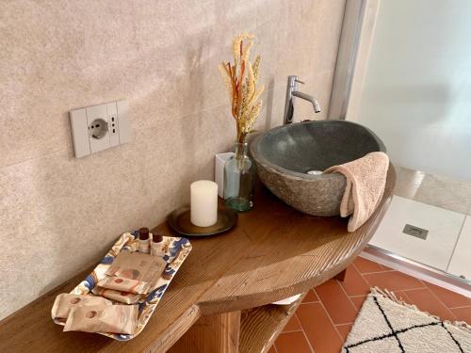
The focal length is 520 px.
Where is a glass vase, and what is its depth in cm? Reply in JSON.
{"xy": [239, 180], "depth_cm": 132.7}
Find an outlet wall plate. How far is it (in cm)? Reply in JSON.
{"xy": [100, 127], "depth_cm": 103.2}
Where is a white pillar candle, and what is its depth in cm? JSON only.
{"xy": [203, 202], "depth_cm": 120.8}
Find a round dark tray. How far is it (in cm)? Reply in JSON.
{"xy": [196, 231], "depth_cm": 120.1}
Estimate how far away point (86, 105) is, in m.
0.99
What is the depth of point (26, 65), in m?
0.90
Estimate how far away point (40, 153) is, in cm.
94.4
